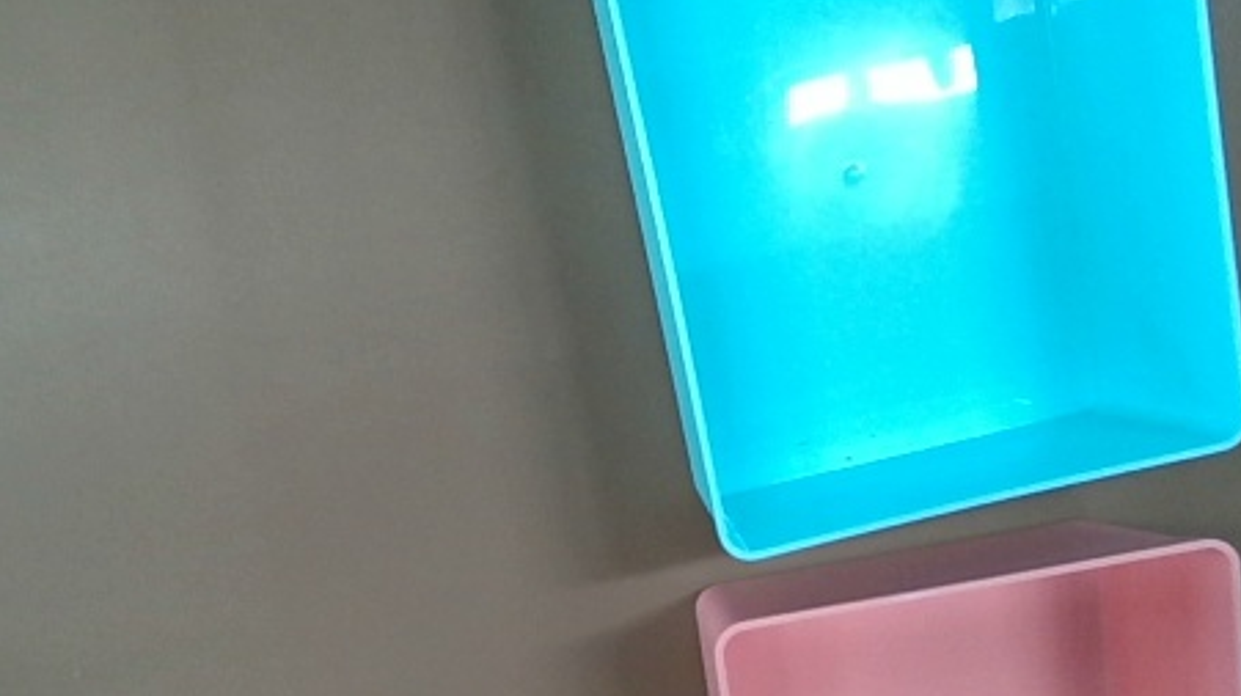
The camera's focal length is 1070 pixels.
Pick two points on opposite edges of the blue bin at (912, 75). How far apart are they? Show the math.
Physical size ~ 24.4 cm
Opposite edges: (640, 204), (1219, 140)
Size in pixels = sqrt((1219 - 640)**2 + (204 - 140)**2) = 583 px
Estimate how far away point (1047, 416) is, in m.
0.563
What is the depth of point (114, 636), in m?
0.583
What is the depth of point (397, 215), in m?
0.546
